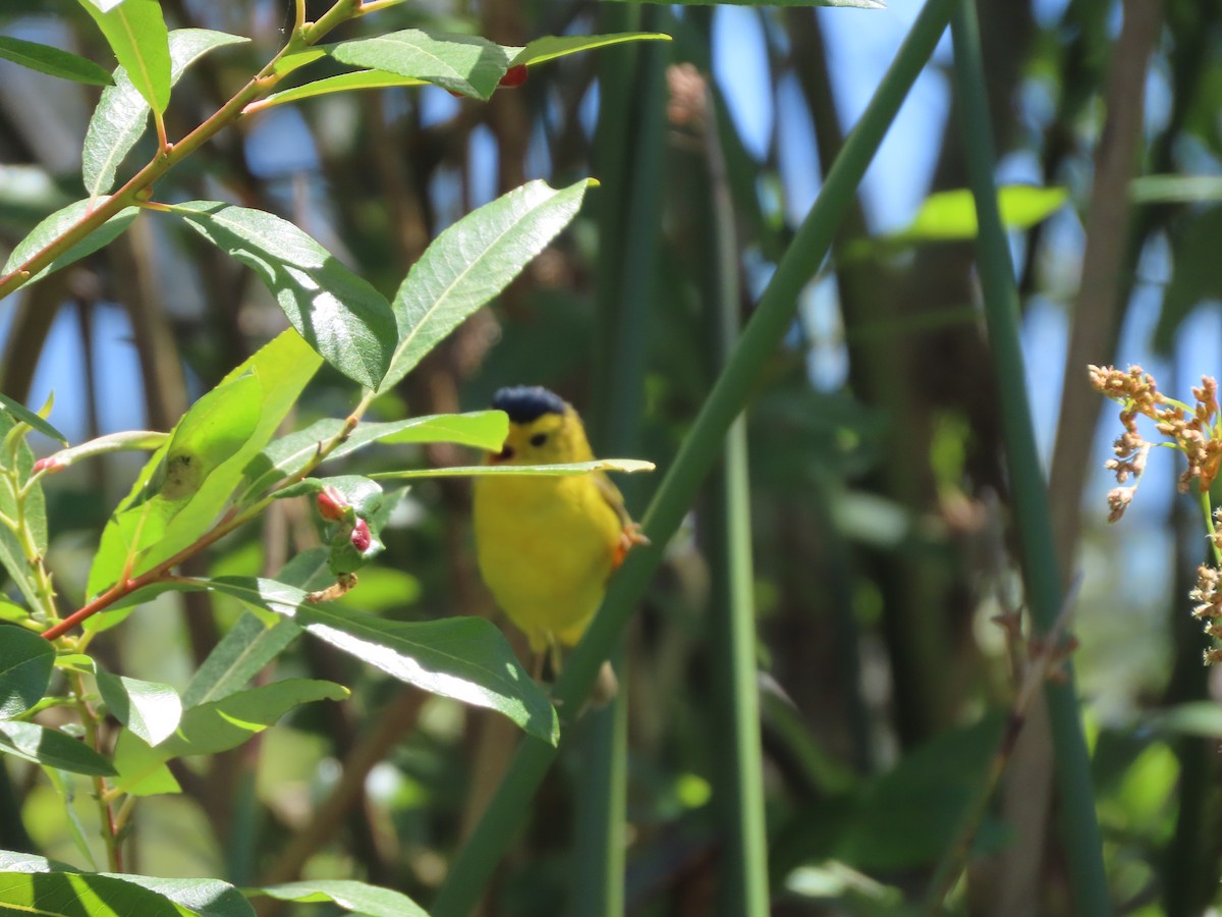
As far as I can tell, the sunlit leaf at [415, 650] is 18 in from the camera.
The true length of the sunlit leaf at [415, 650], not its pixel size, is 3 in.
